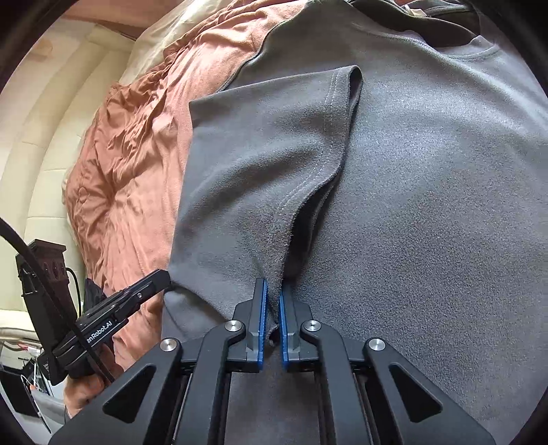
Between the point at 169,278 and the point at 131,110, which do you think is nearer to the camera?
the point at 169,278

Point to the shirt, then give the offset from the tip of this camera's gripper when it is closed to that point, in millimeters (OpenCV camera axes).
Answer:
(428, 205), offset (71, -48, -48)

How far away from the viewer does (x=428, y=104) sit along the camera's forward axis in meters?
0.084

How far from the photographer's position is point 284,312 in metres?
0.088

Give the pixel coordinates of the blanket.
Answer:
(136, 154)

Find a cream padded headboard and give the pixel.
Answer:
[44, 137]

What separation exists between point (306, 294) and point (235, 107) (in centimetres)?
15.2

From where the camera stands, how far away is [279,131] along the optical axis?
126 mm

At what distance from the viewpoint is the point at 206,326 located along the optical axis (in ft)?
0.458

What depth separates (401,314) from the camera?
80 mm

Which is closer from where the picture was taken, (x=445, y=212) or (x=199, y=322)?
(x=445, y=212)

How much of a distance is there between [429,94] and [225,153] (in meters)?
0.148

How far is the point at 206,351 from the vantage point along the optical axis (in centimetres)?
6.1

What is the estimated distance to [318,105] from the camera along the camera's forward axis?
0.108 meters

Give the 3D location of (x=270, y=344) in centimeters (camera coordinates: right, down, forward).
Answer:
(-0.1, 6.3, 10.9)

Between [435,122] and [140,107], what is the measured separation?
64.9 centimetres

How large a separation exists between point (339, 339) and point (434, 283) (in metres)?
0.051

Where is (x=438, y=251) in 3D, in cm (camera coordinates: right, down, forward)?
(7.4, 0.9, 7.6)

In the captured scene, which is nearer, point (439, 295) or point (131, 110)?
point (439, 295)

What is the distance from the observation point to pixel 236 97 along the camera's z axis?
0.507 ft
